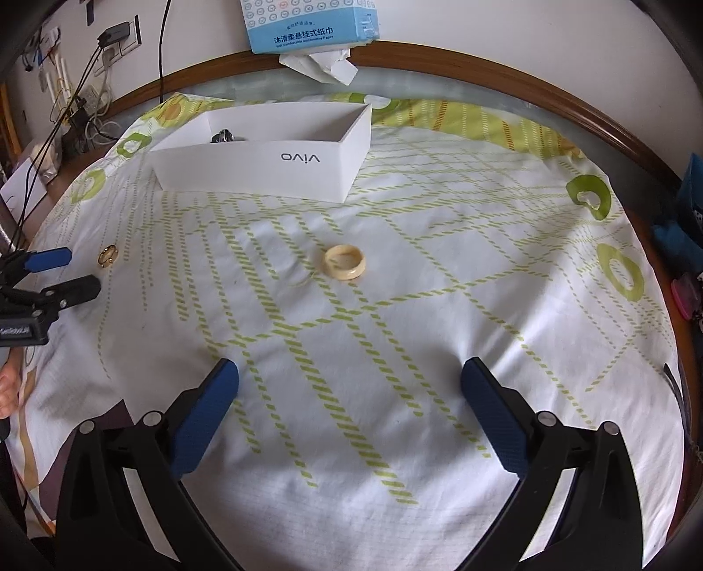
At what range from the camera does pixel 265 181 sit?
0.575 feet

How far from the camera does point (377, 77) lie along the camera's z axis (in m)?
0.284

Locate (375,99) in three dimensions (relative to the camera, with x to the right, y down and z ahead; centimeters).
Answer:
(3.3, -24.5, 29.0)

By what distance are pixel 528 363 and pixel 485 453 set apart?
4.7 centimetres

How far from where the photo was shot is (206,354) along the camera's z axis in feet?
0.367

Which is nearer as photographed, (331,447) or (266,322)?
(331,447)

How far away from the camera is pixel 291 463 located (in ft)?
0.278

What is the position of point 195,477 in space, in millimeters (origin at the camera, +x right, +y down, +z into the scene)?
(-63, 77, 77)

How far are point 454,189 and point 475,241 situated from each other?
0.191ft

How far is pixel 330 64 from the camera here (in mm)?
243

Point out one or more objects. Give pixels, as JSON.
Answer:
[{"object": "pale cream ring", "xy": [345, 262]}]

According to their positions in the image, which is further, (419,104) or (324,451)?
(419,104)

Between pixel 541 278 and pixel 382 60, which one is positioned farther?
pixel 382 60

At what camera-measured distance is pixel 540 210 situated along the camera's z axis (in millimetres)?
182

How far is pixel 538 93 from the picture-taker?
0.673ft

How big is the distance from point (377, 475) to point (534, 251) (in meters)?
0.163

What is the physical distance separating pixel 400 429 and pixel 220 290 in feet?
0.369

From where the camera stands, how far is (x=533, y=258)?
145 millimetres
